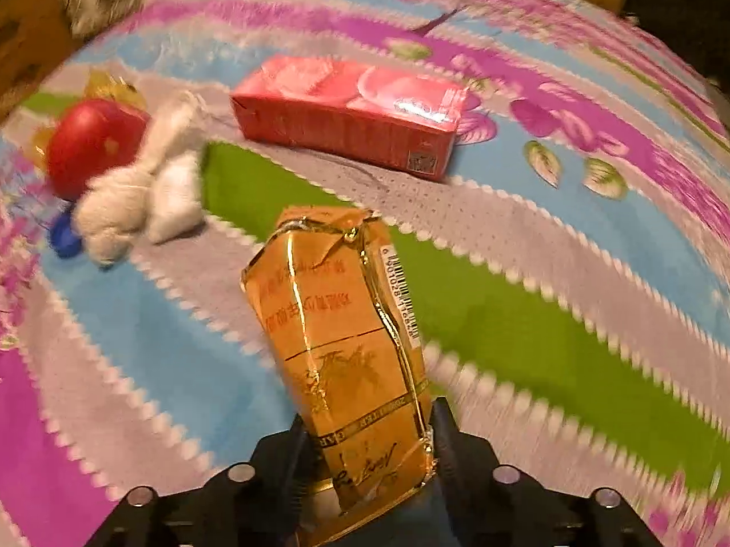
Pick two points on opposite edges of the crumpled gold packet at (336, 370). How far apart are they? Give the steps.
Physical size ~ 4.3 cm
Edges: (285, 382), (421, 352)
Size in pixels = sqrt((421 - 285)**2 + (382 - 352)**2) = 139 px
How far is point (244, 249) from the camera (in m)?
0.149
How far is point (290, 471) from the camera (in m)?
0.081
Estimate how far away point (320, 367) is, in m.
0.093
